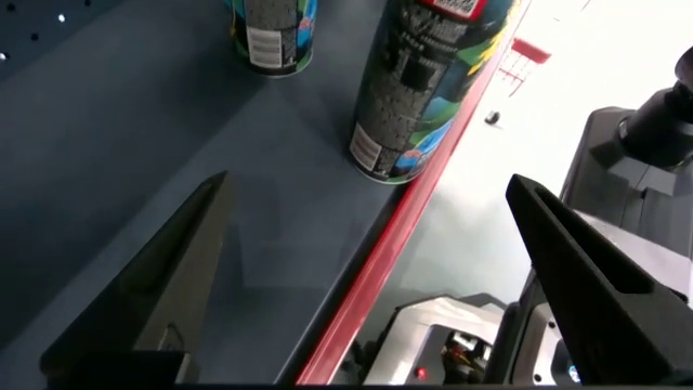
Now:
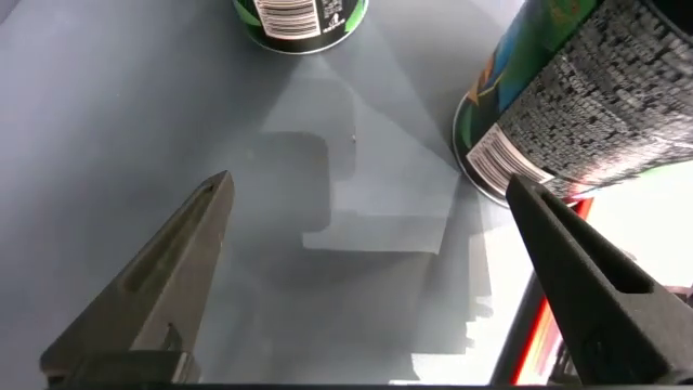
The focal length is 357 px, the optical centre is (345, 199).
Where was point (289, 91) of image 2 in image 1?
[254, 102]
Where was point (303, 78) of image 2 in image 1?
[264, 96]
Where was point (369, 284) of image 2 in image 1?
[286, 209]
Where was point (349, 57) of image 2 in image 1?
[293, 90]
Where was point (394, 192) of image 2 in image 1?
[308, 164]
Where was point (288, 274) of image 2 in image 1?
[237, 199]
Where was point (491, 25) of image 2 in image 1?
hidden
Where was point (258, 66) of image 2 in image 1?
[237, 85]
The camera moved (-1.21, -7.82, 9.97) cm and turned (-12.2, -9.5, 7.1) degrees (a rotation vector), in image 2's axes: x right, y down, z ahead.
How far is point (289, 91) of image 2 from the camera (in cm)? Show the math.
In image 1: (254, 102)
Lens distortion: small
With the camera's turn undone = (254, 102) rotated by (12.2, 9.5, -7.1) degrees = (294, 28)
Parallax in y = 28 − 91 = -63 px
Pixels from centre = 28 − 199 = -171 px
Depth = (focal length × move down − pixels from centre × move ahead) / parallax = (357 × (-7.82) − (-171) × 9.97) / (-63) = (-2791.74 − (-1704.87)) / (-63) = -1086.87 / (-63) = 17.3 cm
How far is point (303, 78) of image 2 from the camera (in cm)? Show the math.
In image 1: (264, 96)
Lens distortion: small
With the camera's turn undone = (264, 96) rotated by (12.2, 9.5, -7.1) degrees = (303, 19)
Parallax in y = 19 − 78 = -59 px
Pixels from centre = 19 − 199 = -180 px
Depth = (focal length × move down − pixels from centre × move ahead) / parallax = (357 × (-7.82) − (-180) × 9.97) / (-59) = (-2791.74 − (-1794.6)) / (-59) = -997.14 / (-59) = 16.9 cm
